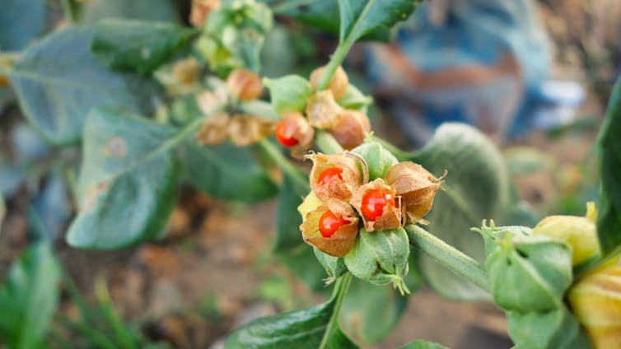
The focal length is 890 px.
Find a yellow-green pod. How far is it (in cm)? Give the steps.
Location: (574, 234)
Edges: (543, 218), (599, 248)
Apparent span = sqrt((599 - 543)^2 + (248 - 218)^2) = 64 px
Real span: about 1.1 cm
Depth = focal length * real span / apparent span = 890 * 1.1 / 64 = 15.3 cm
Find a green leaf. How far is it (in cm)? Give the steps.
Location: (463, 199)
Edges: (455, 298), (468, 127)
Apparent span = sqrt((468 - 455)^2 + (298 - 127)^2) = 171 px
Real span: about 4.7 cm
Depth = focal length * real span / apparent span = 890 * 4.7 / 171 = 24.5 cm
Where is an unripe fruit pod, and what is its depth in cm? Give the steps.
Location: (380, 258)
Edges: (350, 251), (407, 263)
Apparent span = sqrt((407 - 350)^2 + (263 - 251)^2) = 58 px
Real span: about 1.0 cm
Depth = focal length * real span / apparent span = 890 * 1.0 / 58 = 15.3 cm
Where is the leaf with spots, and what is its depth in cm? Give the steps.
Location: (124, 180)
Edges: (108, 248), (137, 116)
Apparent span = sqrt((137 - 108)^2 + (248 - 116)^2) = 135 px
Real span: about 3.6 cm
Depth = focal length * real span / apparent span = 890 * 3.6 / 135 = 23.7 cm
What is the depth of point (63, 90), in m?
0.26
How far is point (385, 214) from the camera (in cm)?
15.8
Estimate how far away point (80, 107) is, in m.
0.26
